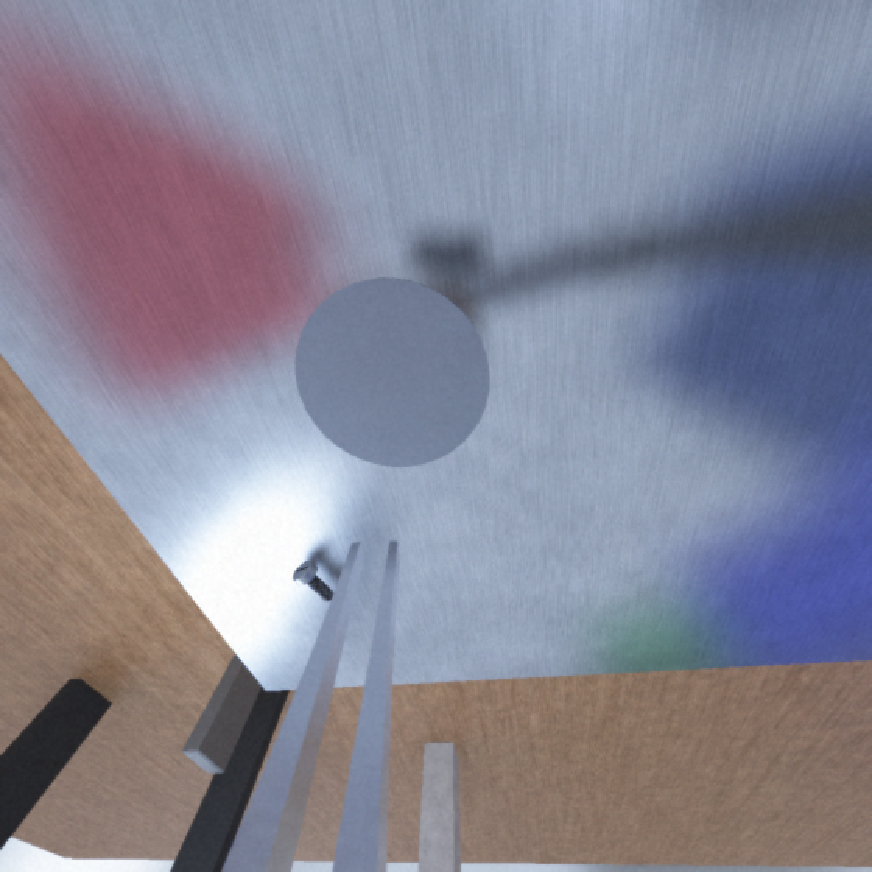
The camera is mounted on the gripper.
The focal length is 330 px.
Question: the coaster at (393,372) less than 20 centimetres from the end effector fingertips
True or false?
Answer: True

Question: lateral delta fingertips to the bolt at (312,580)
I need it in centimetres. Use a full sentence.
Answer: To line the gripper up with the bolt at (312,580), it needs to move 6 centimetres left.

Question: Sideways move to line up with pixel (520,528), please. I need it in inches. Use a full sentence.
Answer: The sideways correction needed to align the end effector with pixel (520,528) is 3 inches right.

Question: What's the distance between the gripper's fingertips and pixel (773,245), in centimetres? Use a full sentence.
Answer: The gap from the gripper tips to pixel (773,245) is around 18 centimetres.

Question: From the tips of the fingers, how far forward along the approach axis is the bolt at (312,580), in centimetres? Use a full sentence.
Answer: The forward offset of the bolt at (312,580) from the gripper's fingertips along the approach axis is 8 centimetres.

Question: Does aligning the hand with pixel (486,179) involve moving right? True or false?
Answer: True

